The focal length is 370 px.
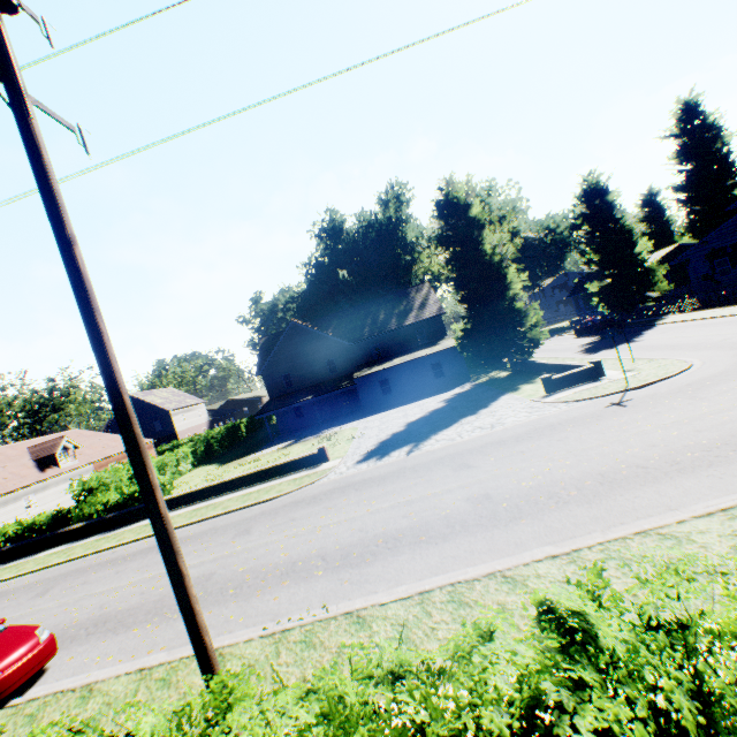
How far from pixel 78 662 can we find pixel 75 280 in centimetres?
902

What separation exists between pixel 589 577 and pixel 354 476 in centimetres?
1258

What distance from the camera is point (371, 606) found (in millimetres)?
6730

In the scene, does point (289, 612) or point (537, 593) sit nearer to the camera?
point (537, 593)

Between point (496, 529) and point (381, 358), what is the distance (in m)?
30.6

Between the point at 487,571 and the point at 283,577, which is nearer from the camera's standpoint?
the point at 487,571

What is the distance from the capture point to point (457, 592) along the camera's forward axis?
6355 millimetres

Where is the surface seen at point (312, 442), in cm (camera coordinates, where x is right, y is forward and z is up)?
(-418, 2755, -555)

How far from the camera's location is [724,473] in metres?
7.43

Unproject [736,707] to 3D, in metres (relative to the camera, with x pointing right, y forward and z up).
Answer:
(2.39, 2.39, -2.20)

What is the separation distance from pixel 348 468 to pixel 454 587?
10.8 m

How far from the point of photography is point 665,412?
1147 cm

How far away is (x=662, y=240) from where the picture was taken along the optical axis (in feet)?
198

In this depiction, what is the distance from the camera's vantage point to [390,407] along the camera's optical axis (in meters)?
33.0

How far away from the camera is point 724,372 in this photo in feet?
43.8

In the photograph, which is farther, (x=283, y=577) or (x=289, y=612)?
(x=283, y=577)

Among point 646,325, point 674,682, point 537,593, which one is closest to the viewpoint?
point 674,682

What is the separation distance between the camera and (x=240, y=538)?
12.6 metres

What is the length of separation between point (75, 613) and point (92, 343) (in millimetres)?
11281

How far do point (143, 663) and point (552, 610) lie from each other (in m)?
8.05

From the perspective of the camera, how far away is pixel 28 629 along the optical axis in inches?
332

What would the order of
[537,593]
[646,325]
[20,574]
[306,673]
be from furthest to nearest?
1. [646,325]
2. [20,574]
3. [306,673]
4. [537,593]

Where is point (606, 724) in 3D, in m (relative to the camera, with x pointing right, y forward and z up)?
(1.51, 2.34, -2.26)
